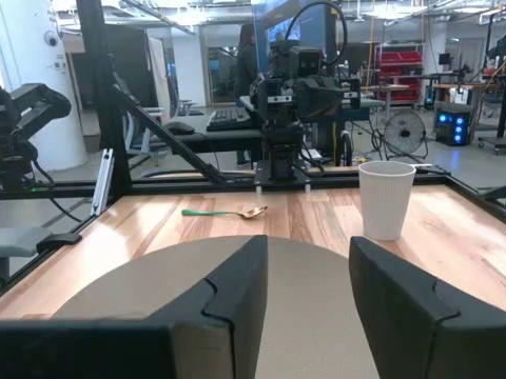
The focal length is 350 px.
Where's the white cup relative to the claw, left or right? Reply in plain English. From the hand's current position, the white cup is to the right.
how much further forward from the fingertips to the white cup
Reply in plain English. Ignoring sideways offset, the white cup is ahead of the fingertips along the tool axis by 35.6 centimeters.
